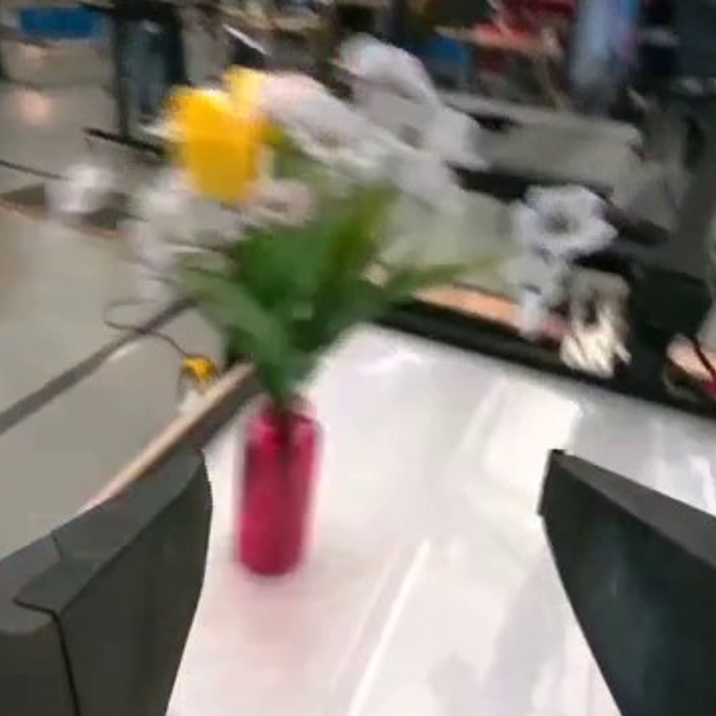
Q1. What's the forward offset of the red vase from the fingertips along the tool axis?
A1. 27.8cm

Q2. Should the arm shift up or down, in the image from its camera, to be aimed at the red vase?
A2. down

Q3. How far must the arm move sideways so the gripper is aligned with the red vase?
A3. left: 4.3cm

